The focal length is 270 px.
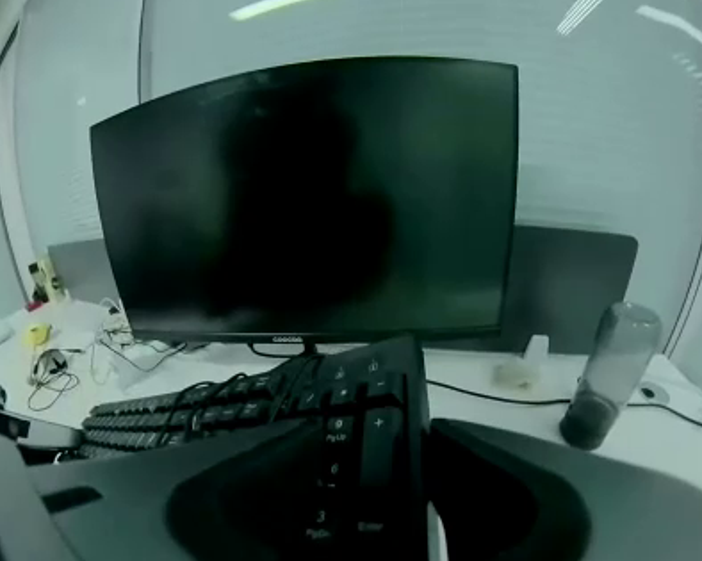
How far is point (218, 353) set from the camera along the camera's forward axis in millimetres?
531

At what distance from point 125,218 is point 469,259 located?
49.7cm

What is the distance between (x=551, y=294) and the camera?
1.225ft

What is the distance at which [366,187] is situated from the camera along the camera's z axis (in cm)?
30.4

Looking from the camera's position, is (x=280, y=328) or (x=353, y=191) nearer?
(x=353, y=191)

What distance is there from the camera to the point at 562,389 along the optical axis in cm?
34.6

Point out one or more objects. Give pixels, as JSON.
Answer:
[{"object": "keyboard", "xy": [211, 403]}]

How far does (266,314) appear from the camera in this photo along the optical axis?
14.49 inches

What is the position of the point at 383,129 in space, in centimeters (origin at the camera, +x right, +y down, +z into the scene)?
(3.5, -17.2, 28.0)

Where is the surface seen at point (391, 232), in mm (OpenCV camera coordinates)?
(48, -58, 317)

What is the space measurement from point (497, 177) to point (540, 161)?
16.3cm

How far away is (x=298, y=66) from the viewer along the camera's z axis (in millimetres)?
264

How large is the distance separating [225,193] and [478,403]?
460 mm

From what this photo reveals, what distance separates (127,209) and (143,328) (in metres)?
0.199

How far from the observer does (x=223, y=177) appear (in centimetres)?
31.4

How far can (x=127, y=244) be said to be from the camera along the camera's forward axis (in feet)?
1.175

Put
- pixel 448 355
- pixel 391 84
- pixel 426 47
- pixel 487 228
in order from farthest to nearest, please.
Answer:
pixel 448 355, pixel 426 47, pixel 487 228, pixel 391 84

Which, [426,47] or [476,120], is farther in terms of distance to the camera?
[426,47]
